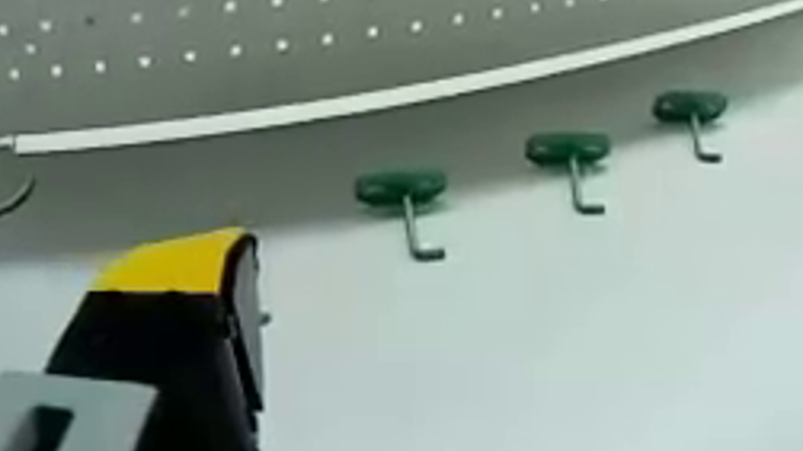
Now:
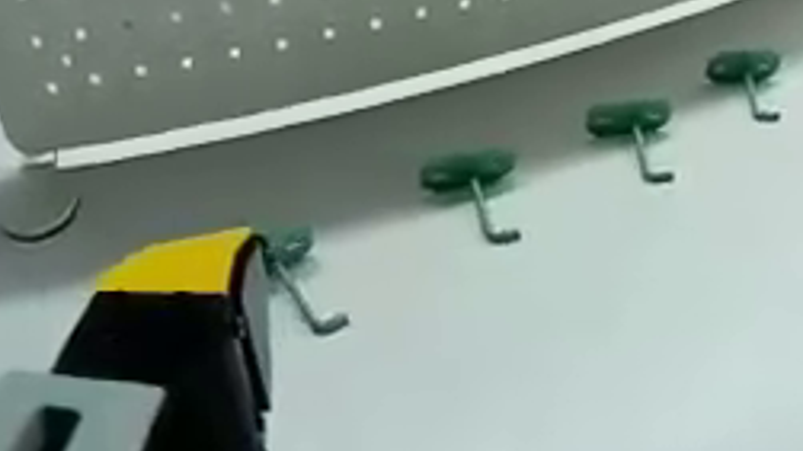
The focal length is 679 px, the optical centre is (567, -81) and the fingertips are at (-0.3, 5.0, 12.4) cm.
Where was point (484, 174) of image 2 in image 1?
[417, 192]
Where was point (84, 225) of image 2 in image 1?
[36, 207]
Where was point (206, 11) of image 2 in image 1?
[165, 14]
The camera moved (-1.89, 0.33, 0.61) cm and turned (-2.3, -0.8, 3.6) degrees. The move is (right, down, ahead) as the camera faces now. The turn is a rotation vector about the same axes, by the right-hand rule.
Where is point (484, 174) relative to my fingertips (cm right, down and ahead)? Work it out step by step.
Same point in image 1: (417, 192)
Lens distortion: too large to triangulate
Depth by eye ≈ 29.7 cm
Right of the camera ≈ -3.8 cm
Down from the camera ≈ 11.8 cm
Offset = (right, down, depth) - fingertips = (-3.8, 11.8, 29.7) - (-0.3, 5.0, 12.4) = (-3.5, 6.8, 17.3) cm
Between the fingers? no
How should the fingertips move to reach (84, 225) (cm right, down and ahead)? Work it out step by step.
Same point in image 1: (36, 207)
Lens distortion: too large to triangulate
Depth by eye ≈ 23.6 cm
Right of the camera ≈ -22.9 cm
Down from the camera ≈ 14.5 cm
Offset = (right, down, depth) - fingertips = (-22.9, 14.5, 23.6) - (-0.3, 5.0, 12.4) = (-22.6, 9.5, 11.2) cm
Between the fingers? no
